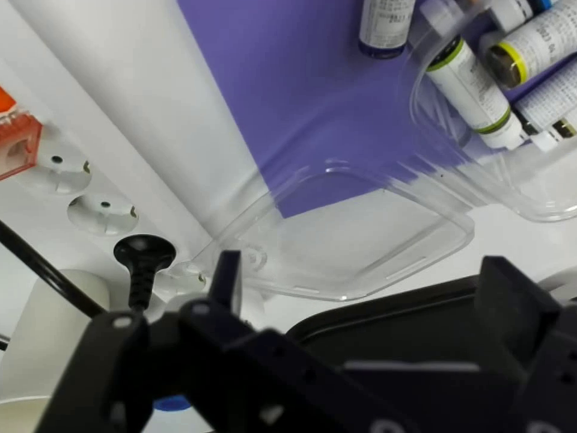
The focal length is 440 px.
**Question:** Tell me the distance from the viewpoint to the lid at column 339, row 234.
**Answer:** 376 mm.

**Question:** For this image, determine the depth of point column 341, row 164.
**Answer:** 313 mm.

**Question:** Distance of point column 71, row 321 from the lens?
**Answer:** 329 mm.

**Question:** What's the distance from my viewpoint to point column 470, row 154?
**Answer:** 326 mm.

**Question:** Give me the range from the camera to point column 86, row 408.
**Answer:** 81 mm.

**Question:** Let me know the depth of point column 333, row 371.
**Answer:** 88 mm.

